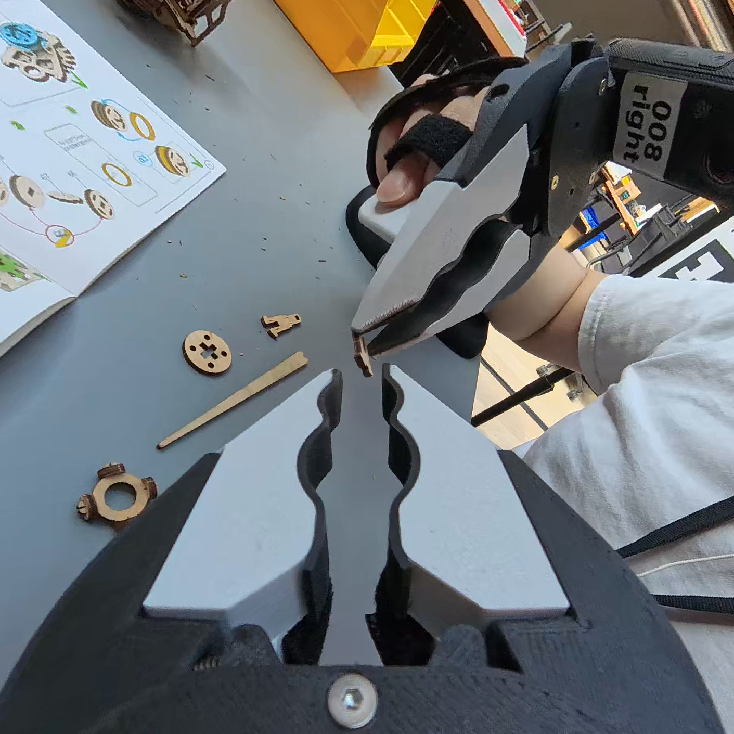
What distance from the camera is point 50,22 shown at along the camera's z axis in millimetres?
250

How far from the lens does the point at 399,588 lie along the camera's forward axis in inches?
2.82

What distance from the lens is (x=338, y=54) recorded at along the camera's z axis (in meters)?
0.496

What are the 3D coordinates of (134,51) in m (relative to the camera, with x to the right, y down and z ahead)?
(-0.147, -0.197, 0.288)

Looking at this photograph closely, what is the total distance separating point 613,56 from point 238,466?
238 mm

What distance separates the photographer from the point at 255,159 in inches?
12.77

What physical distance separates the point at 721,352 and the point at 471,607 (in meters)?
0.339

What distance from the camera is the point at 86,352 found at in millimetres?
173

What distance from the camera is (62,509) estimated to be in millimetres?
140

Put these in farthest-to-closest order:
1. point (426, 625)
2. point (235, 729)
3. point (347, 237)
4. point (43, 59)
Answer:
1. point (347, 237)
2. point (43, 59)
3. point (426, 625)
4. point (235, 729)

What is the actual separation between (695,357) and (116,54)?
431 millimetres

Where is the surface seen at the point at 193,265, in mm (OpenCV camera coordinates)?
(-94, -53, 234)

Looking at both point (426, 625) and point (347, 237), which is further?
point (347, 237)

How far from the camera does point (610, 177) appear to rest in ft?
14.114

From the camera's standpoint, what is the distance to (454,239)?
6.67 inches

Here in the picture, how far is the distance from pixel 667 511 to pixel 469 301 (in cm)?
18.3

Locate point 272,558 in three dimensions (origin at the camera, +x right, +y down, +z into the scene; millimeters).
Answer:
(-16, 33, 68)

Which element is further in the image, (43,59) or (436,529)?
(43,59)

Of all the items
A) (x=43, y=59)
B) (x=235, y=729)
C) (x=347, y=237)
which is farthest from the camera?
(x=347, y=237)

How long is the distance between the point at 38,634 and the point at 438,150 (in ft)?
0.619

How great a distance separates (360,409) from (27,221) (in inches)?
7.30

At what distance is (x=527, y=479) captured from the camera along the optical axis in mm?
86
